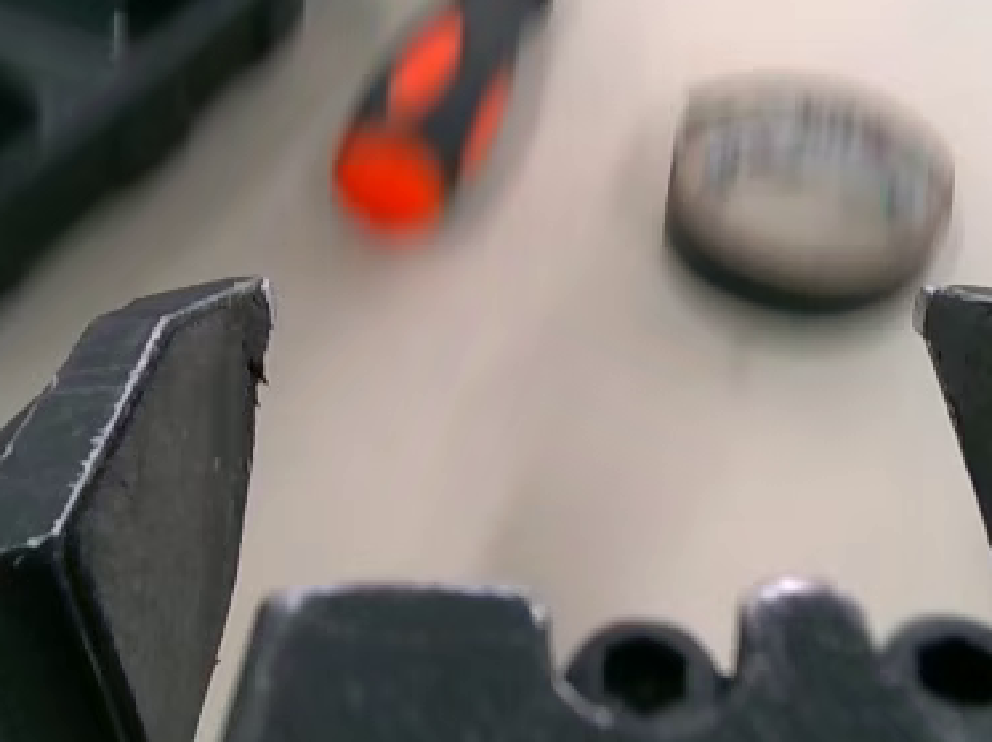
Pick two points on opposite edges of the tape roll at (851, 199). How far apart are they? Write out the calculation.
Physical size: about 4.9 cm
Edge pixels: (671, 177), (951, 212)
Size in the image = sqrt((951 - 671)^2 + (212 - 177)^2) = 282 px
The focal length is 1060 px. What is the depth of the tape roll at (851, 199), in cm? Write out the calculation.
Depth = focal length * physical size / size in the image = 1060 * 4.9 / 282 = 18.4 cm
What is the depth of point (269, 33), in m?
0.219
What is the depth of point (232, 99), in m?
0.219
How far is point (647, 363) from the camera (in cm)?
17.8
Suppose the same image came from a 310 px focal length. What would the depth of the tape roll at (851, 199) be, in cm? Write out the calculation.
Depth = focal length * physical size / size in the image = 310 * 4.9 / 282 = 5.4 cm
